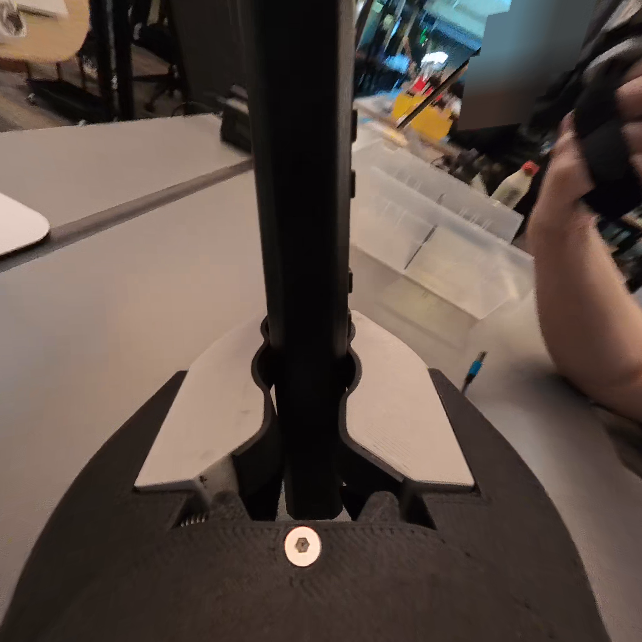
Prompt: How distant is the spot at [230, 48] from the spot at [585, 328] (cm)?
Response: Approx. 105.7 cm

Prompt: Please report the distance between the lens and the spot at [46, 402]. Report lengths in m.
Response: Approx. 0.166 m

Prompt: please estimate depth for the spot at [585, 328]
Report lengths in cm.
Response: Approx. 32.3 cm

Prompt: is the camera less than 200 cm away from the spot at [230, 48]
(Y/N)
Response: Y

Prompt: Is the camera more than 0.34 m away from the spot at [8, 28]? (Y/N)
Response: N

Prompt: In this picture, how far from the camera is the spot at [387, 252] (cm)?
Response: Approx. 45.3 cm

